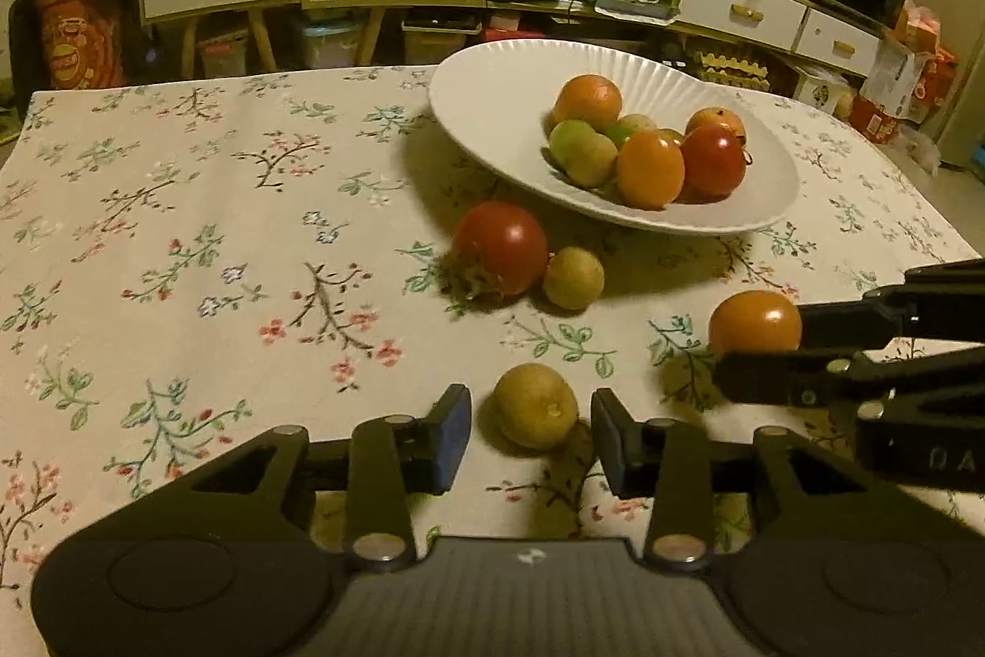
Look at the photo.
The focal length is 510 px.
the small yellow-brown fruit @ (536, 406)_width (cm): 2.6
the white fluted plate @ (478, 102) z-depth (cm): 26.8
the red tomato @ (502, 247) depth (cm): 18.7
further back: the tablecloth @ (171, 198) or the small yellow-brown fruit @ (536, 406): tablecloth
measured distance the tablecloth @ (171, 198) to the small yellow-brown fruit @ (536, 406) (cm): 20.7
